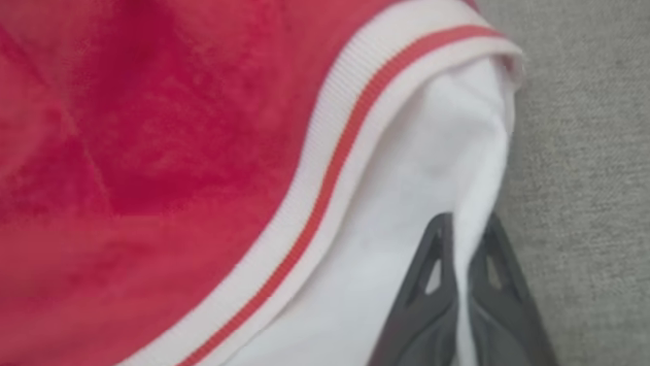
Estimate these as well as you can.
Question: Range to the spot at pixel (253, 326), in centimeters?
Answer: 11.4 cm.

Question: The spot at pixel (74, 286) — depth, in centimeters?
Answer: 13.7 cm.

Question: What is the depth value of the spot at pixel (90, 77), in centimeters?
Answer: 13.5 cm.

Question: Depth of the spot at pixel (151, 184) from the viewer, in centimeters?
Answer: 13.9 cm.

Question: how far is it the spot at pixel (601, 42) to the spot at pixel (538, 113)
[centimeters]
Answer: 2.7 cm.

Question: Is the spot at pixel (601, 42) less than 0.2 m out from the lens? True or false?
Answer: True.

